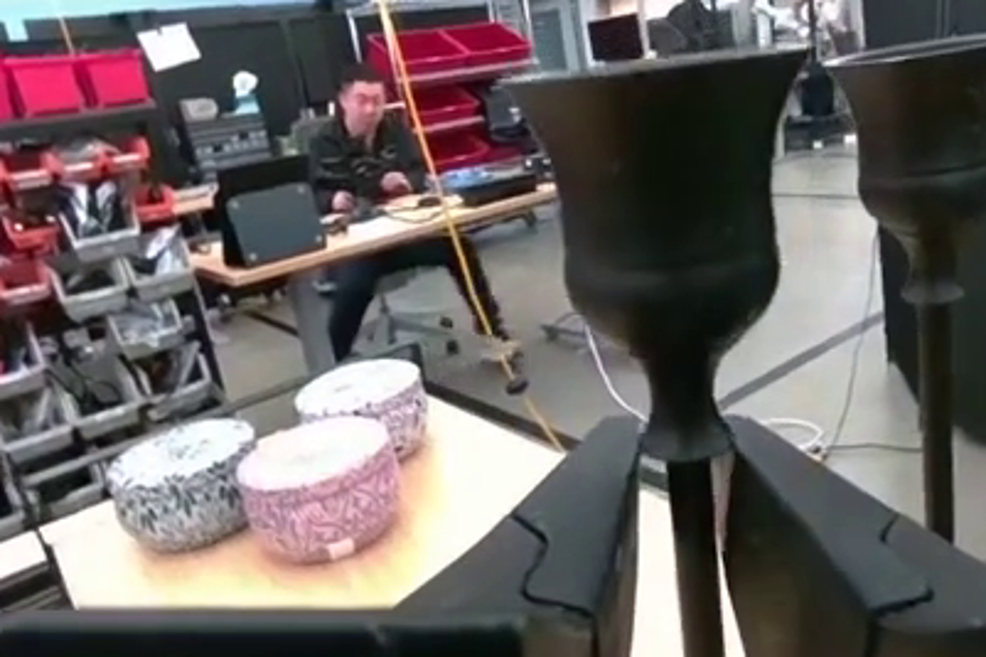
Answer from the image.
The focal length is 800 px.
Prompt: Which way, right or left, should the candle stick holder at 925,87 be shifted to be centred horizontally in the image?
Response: left

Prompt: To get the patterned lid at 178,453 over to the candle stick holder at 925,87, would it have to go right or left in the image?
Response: right

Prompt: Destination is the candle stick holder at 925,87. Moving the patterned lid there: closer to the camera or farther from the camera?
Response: closer

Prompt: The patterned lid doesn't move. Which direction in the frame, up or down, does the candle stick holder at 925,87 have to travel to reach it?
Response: down

